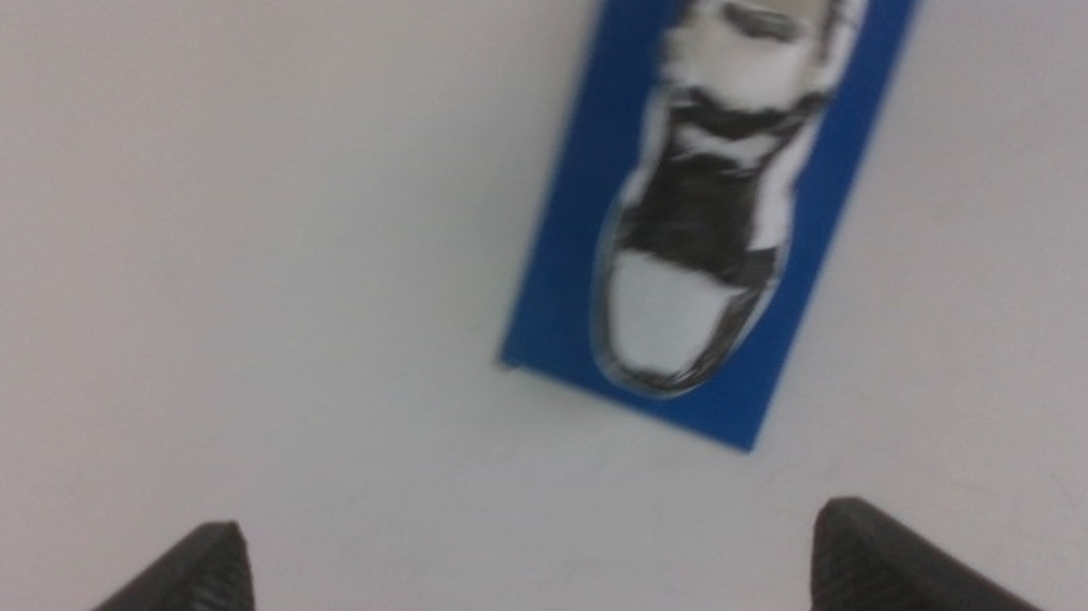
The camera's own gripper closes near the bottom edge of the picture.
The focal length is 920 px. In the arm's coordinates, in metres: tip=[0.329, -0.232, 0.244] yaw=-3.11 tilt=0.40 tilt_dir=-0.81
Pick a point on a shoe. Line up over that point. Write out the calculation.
Shoe: at (760, 41)
Spot straight below the gripper: (688, 395)
Error right in the picture ≈ 0.025 m
Error up in the picture ≈ 0.100 m
Picture right, in the arm's axes = (cos(yaw), sin(yaw)) = (cos(-3.11), sin(-3.11)) = (-1.000, -0.032)
Picture up, in the arm's axes = (-sin(yaw), cos(yaw)) = (0.032, -1.000)
Move = error right × picture right + error up × picture up = 0.025 × (-1.000, -0.032) + 0.100 × (0.032, -1.000) = (-0.022, -0.101) m
Target = tip + move = (0.329, -0.232) + (-0.022, -0.101) = (0.307, -0.333) m
Length of the move = √((-0.022)² + (-0.101)²) = 0.103 m
Lined up before the move (within 0.02 m)? 0.103 ≥ 0.02, so no
